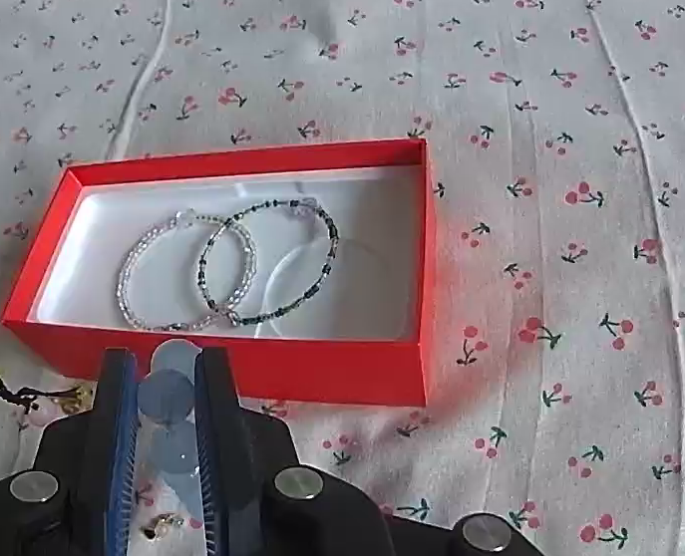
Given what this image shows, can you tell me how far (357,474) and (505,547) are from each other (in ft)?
0.560

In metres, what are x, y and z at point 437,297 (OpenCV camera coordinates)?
(0.043, 0.009, 0.275)

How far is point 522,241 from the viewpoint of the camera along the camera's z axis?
0.278 meters

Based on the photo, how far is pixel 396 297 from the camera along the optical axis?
0.768 ft

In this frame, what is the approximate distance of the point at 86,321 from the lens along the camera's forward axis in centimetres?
25.9

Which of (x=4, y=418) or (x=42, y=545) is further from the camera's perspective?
(x=4, y=418)

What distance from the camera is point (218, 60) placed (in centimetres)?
37.0

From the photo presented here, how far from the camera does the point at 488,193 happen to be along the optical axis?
294 millimetres

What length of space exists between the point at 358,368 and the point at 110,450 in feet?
0.470

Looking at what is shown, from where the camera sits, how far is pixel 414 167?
10.18 inches

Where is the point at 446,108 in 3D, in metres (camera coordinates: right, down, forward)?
(0.058, -0.087, 0.315)

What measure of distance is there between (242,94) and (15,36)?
0.253m

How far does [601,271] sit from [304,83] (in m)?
0.192

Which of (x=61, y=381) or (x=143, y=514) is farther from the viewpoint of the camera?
(x=61, y=381)

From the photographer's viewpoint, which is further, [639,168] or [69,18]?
[69,18]

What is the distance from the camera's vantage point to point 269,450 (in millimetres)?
95

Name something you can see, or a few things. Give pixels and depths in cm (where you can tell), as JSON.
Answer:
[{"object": "red box", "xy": [256, 370], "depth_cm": 23.5}, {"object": "tiny earring", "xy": [159, 526], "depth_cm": 23.8}, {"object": "pale blue bead bracelet", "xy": [170, 405]}]

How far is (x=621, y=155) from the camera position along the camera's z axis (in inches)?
11.10
